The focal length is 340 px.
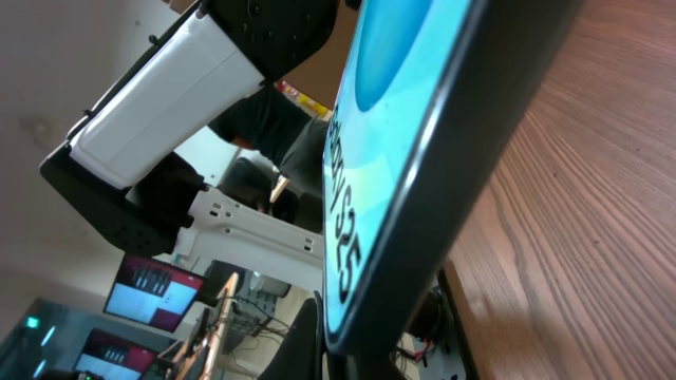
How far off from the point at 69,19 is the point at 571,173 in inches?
112.13

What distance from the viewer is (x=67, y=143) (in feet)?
0.90

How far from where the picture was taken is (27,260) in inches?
118.94

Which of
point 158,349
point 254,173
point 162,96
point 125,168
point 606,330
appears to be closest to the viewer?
point 162,96

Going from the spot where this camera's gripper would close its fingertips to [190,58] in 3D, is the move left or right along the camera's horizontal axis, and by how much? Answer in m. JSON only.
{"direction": "left", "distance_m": 0.092}

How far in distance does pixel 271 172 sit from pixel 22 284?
2.64 m

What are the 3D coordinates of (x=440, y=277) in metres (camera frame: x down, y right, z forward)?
(0.131, 0.158, 0.509)

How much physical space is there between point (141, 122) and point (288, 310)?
2967mm

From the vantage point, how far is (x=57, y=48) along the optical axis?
223.3 cm

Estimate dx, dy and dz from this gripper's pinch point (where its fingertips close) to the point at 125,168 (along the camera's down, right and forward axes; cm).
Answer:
(-5.2, -17.3, 18.6)

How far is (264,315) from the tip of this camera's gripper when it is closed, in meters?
3.32

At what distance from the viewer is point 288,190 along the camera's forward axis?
101.28 inches

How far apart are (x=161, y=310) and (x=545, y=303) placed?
1644 millimetres

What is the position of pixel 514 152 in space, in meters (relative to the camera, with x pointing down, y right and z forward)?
(-0.054, 0.263, 0.498)

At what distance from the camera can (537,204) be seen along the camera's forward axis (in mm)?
425

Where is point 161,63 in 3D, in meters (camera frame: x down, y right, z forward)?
(-0.082, -0.114, 0.223)

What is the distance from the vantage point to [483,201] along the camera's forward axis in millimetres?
509

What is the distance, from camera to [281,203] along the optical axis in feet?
8.26

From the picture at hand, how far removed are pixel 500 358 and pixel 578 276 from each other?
0.404ft

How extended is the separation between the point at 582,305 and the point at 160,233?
41.0cm

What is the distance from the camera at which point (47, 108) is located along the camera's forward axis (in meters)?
2.42

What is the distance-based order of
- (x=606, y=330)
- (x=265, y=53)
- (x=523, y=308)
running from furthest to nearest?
(x=523, y=308), (x=606, y=330), (x=265, y=53)

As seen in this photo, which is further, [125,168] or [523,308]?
[523,308]

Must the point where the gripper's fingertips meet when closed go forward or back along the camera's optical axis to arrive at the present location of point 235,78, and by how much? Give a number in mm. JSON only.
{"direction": "forward", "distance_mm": 133}

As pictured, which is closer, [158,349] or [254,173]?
[158,349]

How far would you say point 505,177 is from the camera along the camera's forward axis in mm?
492

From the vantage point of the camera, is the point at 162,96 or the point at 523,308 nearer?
the point at 162,96
